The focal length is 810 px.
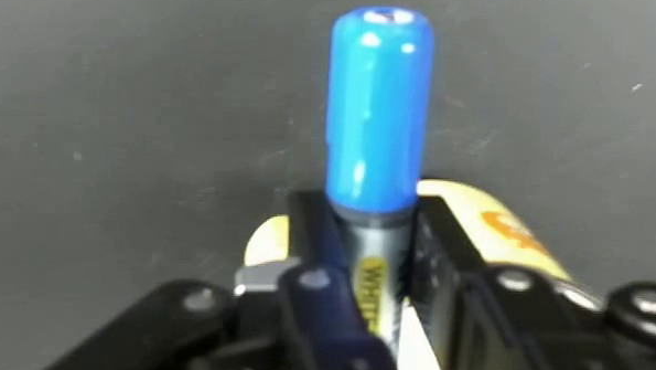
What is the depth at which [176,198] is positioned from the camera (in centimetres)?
30.7

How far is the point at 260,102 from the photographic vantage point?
29.6 cm

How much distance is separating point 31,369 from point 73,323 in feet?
0.095

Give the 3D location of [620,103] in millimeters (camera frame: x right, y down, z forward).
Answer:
(108, -31, 318)

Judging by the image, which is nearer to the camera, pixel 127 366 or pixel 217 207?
pixel 127 366

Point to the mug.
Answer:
(493, 223)

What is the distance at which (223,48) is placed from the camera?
0.937 ft

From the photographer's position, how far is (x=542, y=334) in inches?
4.50

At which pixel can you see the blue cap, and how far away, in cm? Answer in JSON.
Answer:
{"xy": [378, 108], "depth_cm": 15.4}

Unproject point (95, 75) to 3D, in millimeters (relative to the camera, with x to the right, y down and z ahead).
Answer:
(-84, -39, 282)

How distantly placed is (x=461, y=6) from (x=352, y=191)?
15.4 cm

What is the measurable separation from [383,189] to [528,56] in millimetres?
165

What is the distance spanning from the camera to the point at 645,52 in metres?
0.311

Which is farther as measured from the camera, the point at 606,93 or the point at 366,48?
the point at 606,93

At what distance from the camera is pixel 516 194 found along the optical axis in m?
0.327

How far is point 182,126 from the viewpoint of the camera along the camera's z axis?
295 millimetres

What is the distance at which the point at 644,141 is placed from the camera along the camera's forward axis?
326 mm

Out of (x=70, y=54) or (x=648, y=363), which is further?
(x=70, y=54)

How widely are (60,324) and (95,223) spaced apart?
0.048 metres
